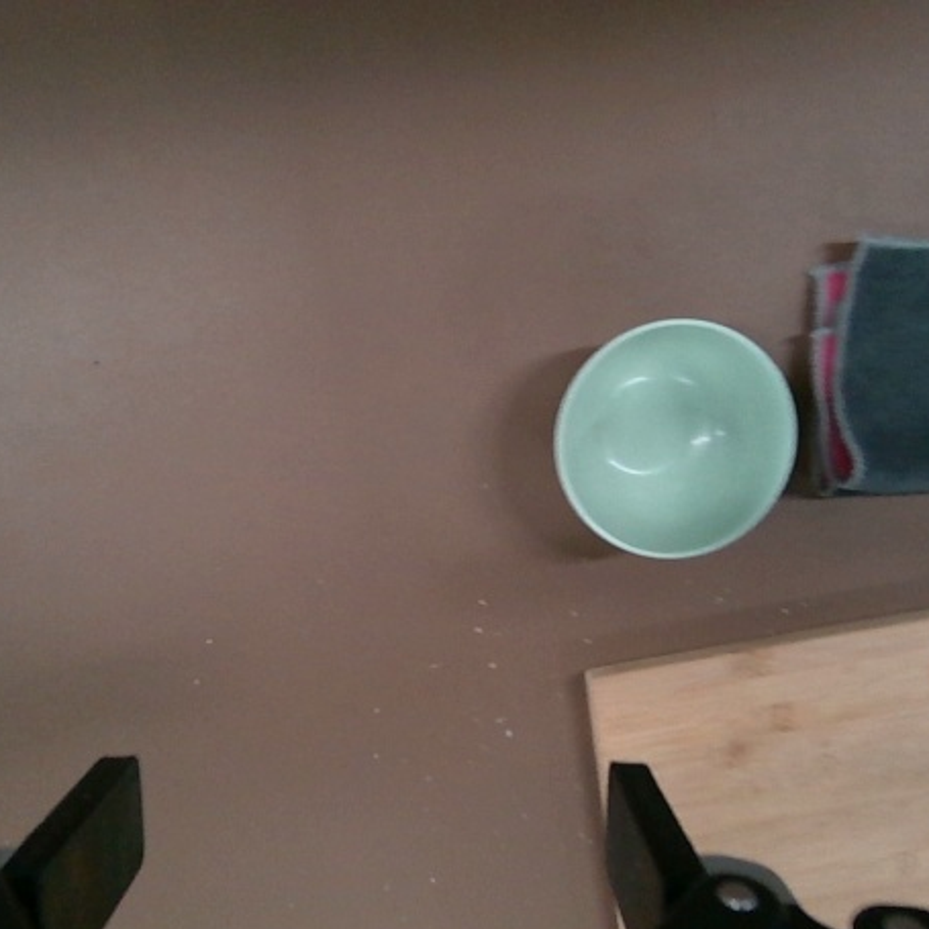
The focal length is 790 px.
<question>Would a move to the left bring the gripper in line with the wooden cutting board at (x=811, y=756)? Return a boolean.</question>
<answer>false</answer>
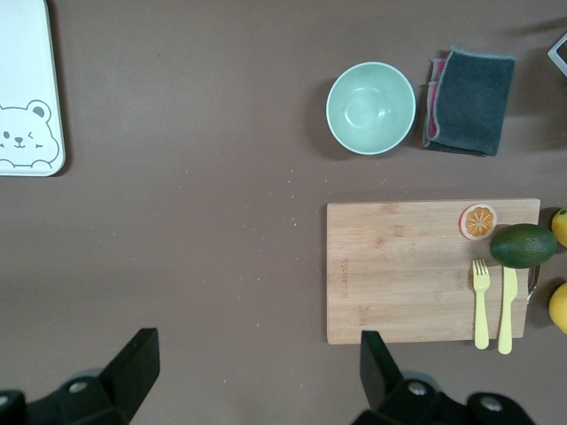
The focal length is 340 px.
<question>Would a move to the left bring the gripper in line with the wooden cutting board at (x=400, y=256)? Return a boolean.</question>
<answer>false</answer>
